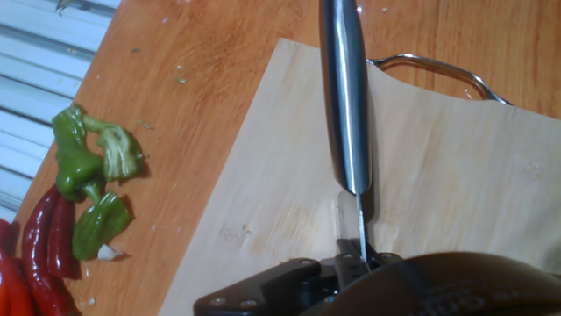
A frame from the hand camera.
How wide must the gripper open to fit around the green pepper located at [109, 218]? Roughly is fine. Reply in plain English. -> 1 inch, roughly.
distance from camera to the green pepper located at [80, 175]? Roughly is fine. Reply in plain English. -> The depth is 12 inches.
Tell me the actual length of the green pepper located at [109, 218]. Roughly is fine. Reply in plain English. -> around 2 inches
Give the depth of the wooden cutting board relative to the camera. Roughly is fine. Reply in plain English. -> About 11 inches from the camera.
